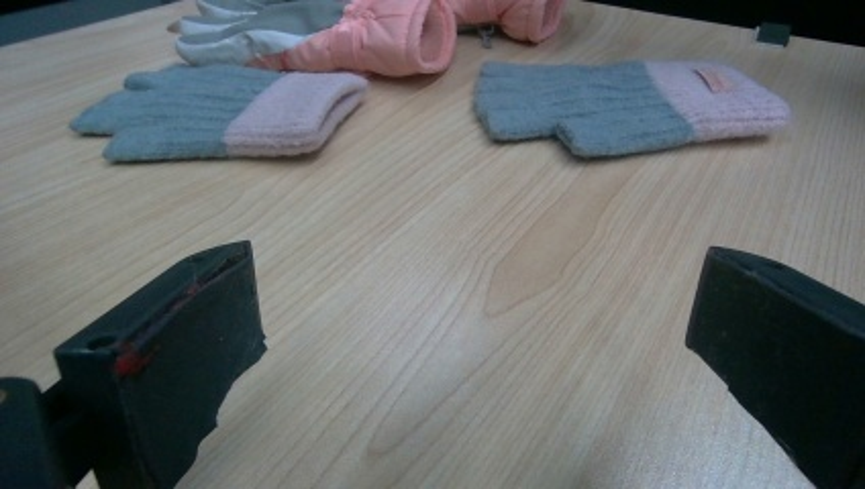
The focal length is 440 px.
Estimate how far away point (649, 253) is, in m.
0.175
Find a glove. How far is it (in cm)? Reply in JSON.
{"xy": [188, 113], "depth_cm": 24.7}
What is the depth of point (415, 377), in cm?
13.7
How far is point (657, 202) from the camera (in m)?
0.198
